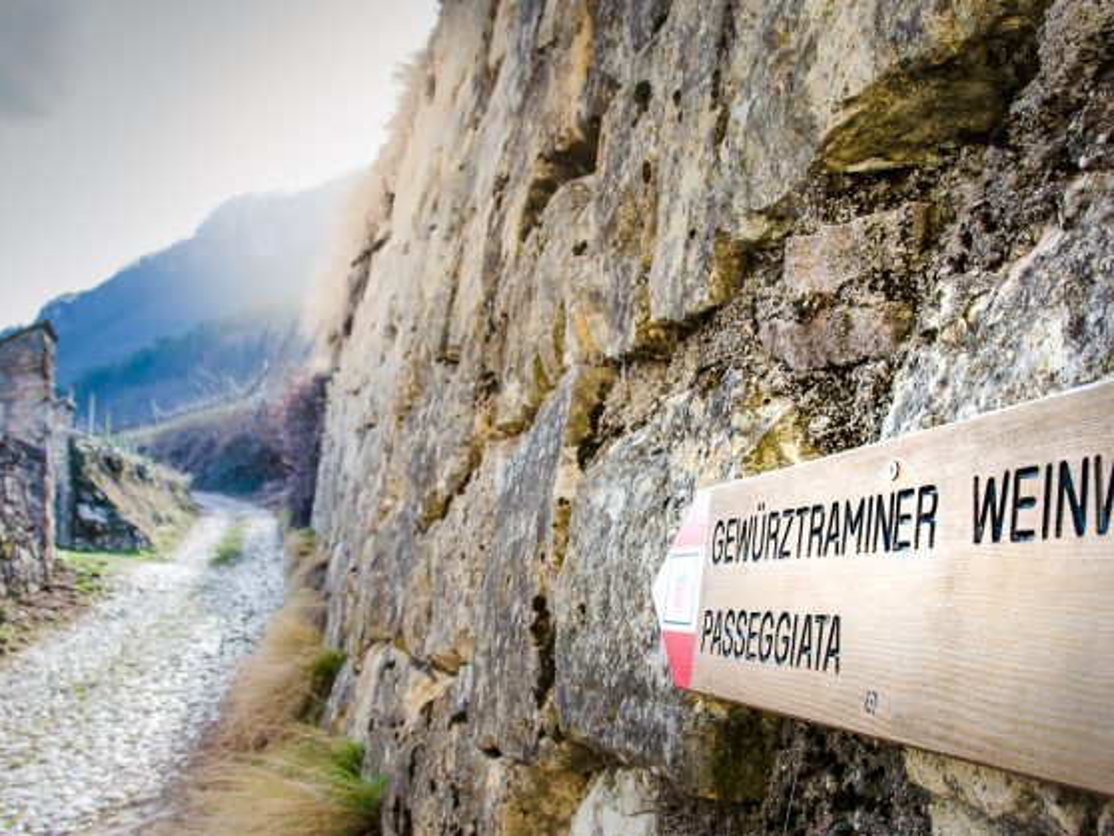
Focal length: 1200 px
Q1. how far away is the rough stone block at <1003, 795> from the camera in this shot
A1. ~75.0 cm.

